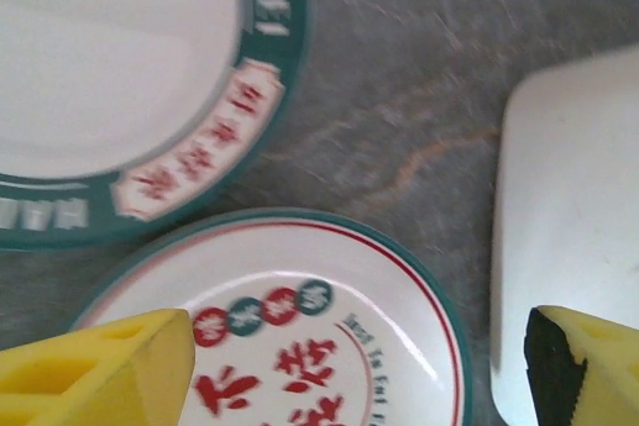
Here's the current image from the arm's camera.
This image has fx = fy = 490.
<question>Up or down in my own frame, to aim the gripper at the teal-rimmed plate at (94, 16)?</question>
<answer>Move the gripper up.</answer>
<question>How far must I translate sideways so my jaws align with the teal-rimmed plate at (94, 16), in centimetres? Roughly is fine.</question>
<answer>Roughly 10 cm to the left.</answer>
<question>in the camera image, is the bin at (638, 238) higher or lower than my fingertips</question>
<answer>In the camera image, the bin at (638, 238) appears higher than the fingertips.</answer>
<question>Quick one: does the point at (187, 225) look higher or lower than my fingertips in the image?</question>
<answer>The point at (187, 225) is higher in the image.</answer>
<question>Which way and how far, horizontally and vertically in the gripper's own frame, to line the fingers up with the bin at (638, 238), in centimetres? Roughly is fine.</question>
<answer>Go 9 cm to the right and 2 cm down.</answer>
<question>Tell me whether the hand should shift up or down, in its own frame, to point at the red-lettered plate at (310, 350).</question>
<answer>It's down in the gripper's frame.</answer>
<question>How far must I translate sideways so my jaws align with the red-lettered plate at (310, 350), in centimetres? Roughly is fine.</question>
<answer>Roughly 2 cm to the left.</answer>
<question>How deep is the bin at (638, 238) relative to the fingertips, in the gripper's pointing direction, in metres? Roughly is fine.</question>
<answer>Looks like 0.06 m.</answer>
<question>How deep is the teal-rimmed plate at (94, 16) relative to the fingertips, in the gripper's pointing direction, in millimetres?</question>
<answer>Looks like 113 mm.</answer>
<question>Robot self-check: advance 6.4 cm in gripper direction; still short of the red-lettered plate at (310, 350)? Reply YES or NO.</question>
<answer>YES</answer>
